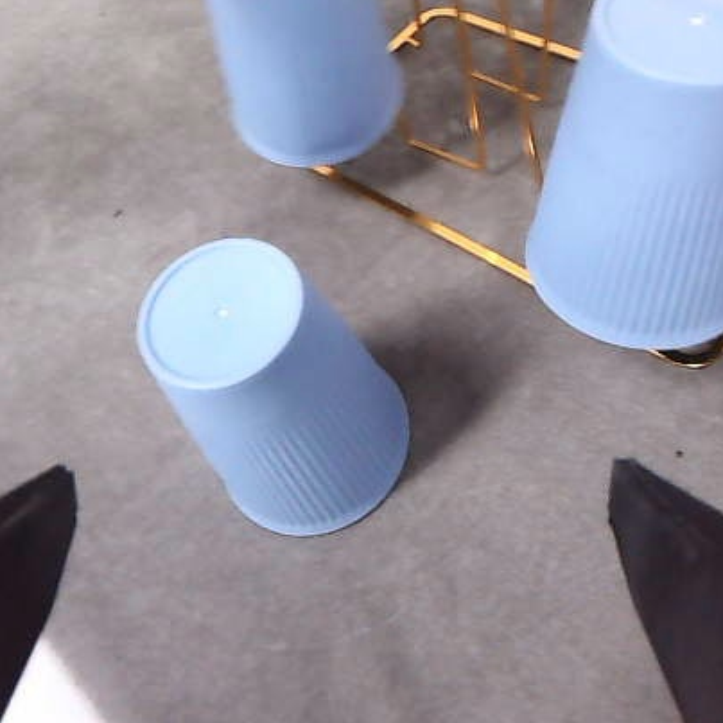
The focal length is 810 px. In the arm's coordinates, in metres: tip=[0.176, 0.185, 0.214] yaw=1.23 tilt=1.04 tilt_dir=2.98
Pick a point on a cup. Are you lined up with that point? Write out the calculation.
Cup: pixel (271, 384)
Going straight down, the gripper lands at: (504, 717)
Gap right in the image ~ -0.049 m
Gap up in the image ~ 0.076 m
Image right, in the arm's axes = (cos(yaw), sin(yaw)) = (cos(1.23), sin(1.23)) = (0.334, 0.942)
Image up, in the arm's axes = (-sin(yaw), cos(yaw)) = (-0.942, 0.334)
Move = gap right * image right + gap up * image up = -0.049 * (0.334, 0.942) + 0.076 * (-0.942, 0.334) = (-0.088, -0.021) m
Target = tip + move = (0.176, 0.185) + (-0.088, -0.021) = (0.088, 0.164) m
Length of the move = sqrt((-0.088)**2 + (-0.021)**2) = 0.090 m
Lined up (within 0.02 m)? 0.090 >= 0.02, so no
